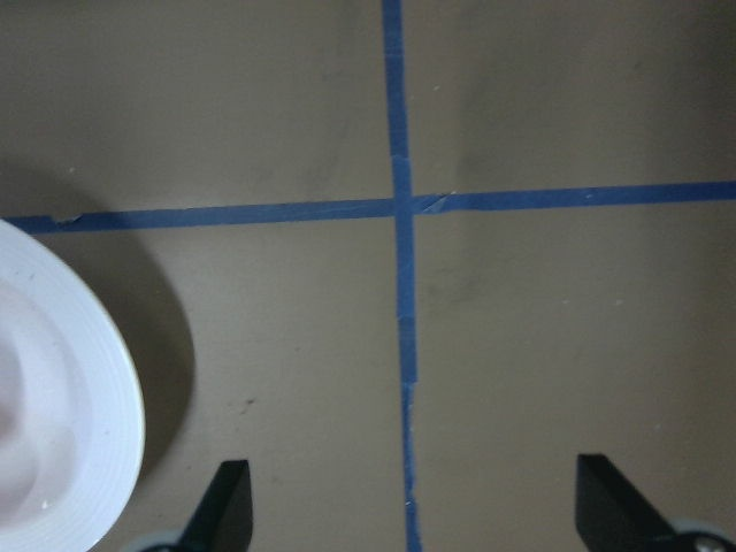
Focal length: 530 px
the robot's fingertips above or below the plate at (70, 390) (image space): below
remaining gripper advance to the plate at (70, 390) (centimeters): 13.7
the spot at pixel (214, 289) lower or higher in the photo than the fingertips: higher
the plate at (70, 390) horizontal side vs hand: left
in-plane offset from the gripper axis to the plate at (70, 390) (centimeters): 18.1 to the left, then 2.2 down
